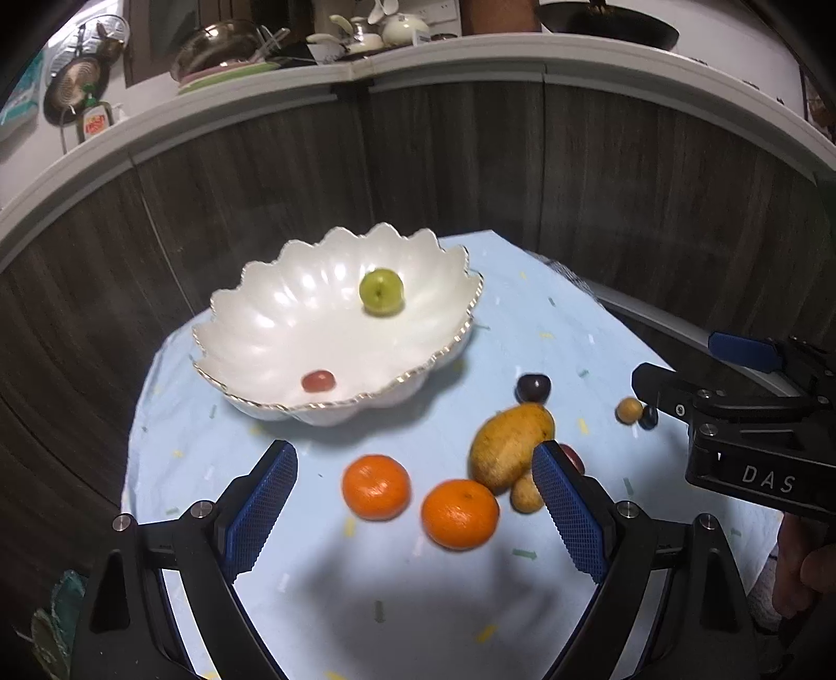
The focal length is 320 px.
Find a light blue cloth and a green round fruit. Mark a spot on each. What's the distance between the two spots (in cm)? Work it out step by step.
Light blue cloth: pixel (320, 577), depth ≈ 16.7 cm
Green round fruit: pixel (381, 286), depth ≈ 32.4 cm
Gap across the image ≈ 21.7 cm
Depth gap = 32.4 − 16.7 = 15.7 cm
Distance = √(gap across the image² + depth gap²) = √(21.7² + 15.7²) = 26.8 cm
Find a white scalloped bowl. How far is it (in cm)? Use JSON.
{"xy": [294, 317], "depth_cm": 36.4}
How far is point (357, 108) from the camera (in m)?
0.506
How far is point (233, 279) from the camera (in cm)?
48.7
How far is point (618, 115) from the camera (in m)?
0.265
